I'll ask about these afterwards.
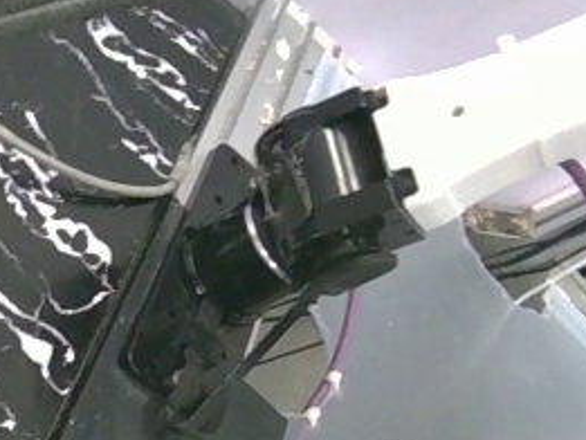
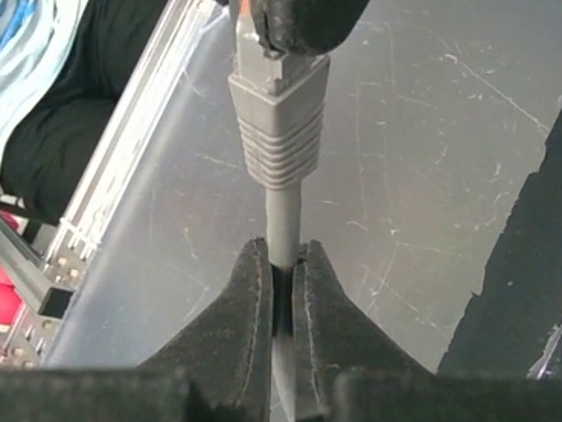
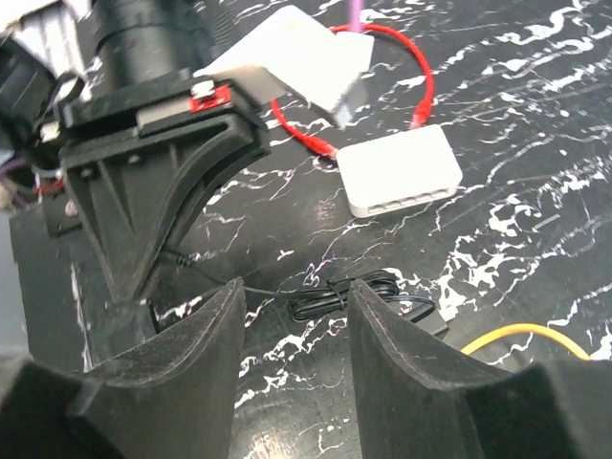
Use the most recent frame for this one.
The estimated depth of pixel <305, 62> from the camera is 18.8 cm.
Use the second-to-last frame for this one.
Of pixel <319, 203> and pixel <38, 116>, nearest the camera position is pixel <319, 203>.
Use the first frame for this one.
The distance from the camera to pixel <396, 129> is 48.9 cm.
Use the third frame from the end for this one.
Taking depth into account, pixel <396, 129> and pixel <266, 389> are 18.3 cm apart.
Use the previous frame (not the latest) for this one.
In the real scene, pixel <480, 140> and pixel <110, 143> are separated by 43.5 cm, point to point.
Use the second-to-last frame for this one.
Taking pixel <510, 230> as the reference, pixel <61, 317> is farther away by 28.9 cm.
